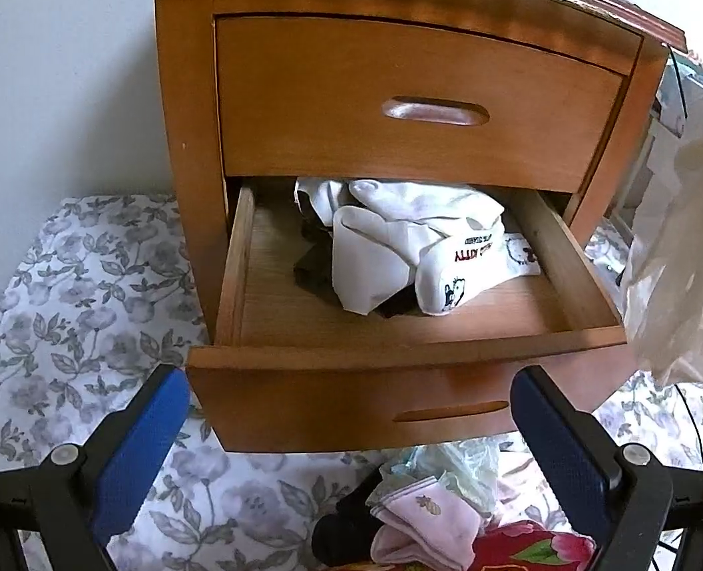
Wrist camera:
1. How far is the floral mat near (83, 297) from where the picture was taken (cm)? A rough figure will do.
~56 centimetres.
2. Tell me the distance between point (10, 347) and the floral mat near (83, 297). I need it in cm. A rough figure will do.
~16 centimetres.
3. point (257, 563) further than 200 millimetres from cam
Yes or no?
Yes.
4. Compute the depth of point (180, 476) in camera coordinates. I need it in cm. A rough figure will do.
~41 centimetres.
